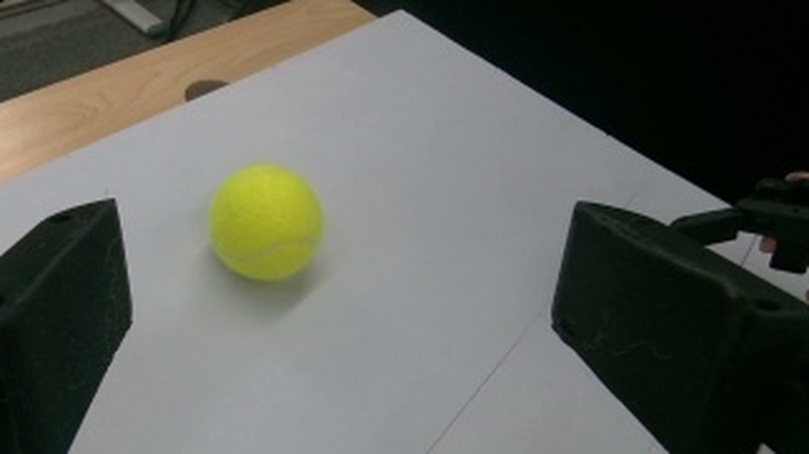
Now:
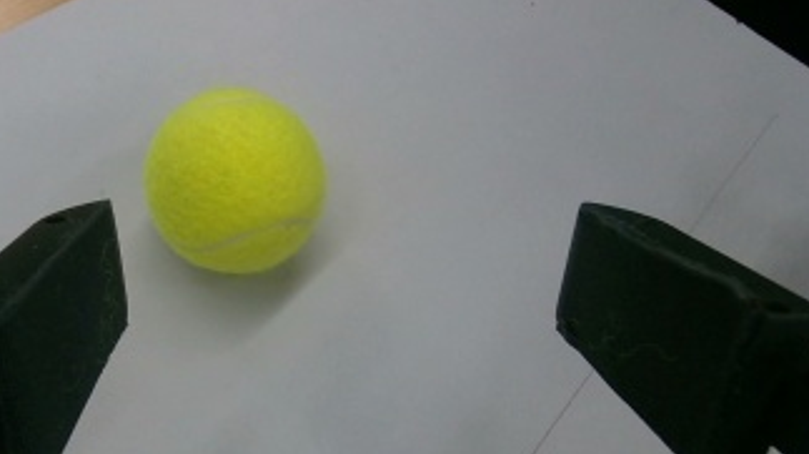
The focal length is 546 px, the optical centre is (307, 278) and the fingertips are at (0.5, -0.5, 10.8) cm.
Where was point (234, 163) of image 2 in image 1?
[270, 202]
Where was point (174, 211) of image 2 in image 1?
[231, 232]
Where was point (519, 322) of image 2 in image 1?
[489, 328]
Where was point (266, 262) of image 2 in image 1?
[288, 269]
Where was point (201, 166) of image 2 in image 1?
[250, 205]
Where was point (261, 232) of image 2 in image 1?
[285, 245]
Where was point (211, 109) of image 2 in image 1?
[255, 174]
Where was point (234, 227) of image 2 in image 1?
[268, 240]
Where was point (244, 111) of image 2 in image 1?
[275, 174]
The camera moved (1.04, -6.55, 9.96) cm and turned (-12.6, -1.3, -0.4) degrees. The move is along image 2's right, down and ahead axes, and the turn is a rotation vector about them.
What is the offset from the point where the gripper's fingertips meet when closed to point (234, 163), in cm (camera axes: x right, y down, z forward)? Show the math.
Match in image 1: (270, 202)
Lens distortion: small
Corrected for the turn = (270, 202) rotated by (12.6, 1.3, 0.4) degrees = (282, 74)
Shift in y = 74 − 163 = -89 px
Pixels from centre = 74 − 278 = -204 px
Depth = (focal length × move down − pixels from centre × move ahead) ÷ shift = (546 × (-6.55) − (-204) × 9.96) ÷ (-89) = (-3576.3 − (-2031.84)) ÷ (-89) = -1544.46 ÷ (-89) = 17.4 cm
Right of the camera = (x − centre x) × depth ÷ focal length = (234 − 307) × 17.4 ÷ 546 = -2.3 cm
Down from the camera = (y − centre y) × depth ÷ focal length = (163 − 278) × 17.4 ÷ 546 = -3.7 cm
Offset = (right, down, depth) − fingertips = (-2.3, -3.7, 17.4) − (0.5, -0.5, 10.8) = (-2.8, -3.2, 6.6) cm
Would closing now pinch that exact spot? no
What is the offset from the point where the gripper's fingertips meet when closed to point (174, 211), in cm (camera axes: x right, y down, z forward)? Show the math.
Match in image 1: (231, 232)
Lens distortion: small
Corrected for the turn = (231, 232) rotated by (12.6, 1.3, 0.4) degrees = (241, 107)
Shift in y = 107 − 211 = -104 px
Pixels from centre = 107 − 278 = -171 px
Depth = (focal length × move down − pixels from centre × move ahead) ÷ shift = (546 × (-6.55) − (-171) × 9.96) ÷ (-104) = (-3576.3 − (-1703.16)) ÷ (-104) = -1873.14 ÷ (-104) = 18.0 cm
Right of the camera = (x − centre x) × depth ÷ focal length = (174 − 307) × 18.0 ÷ 546 = -4.4 cm
Down from the camera = (y − centre y) × depth ÷ focal length = (211 − 278) × 18.0 ÷ 546 = -2.2 cm
Offset = (right, down, depth) − fingertips = (-4.4, -2.2, 18.0) − (0.5, -0.5, 10.8) = (-4.9, -1.7, 7.2) cm
Would closing now pinch that exact spot? no
